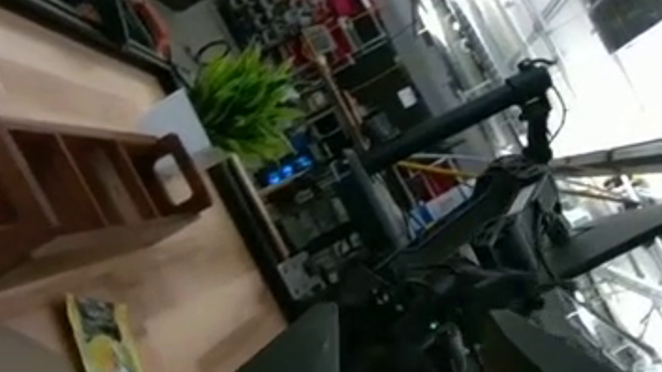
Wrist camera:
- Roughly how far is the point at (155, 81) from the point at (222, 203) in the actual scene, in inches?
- 6.8 inches.
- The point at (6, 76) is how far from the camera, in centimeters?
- 46.4 centimeters.
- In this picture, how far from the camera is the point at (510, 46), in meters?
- 4.509 meters.
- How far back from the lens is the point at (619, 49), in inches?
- 166.4 inches.
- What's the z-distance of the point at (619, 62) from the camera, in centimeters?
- 436.5 centimeters.
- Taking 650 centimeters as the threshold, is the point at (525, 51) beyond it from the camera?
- No.
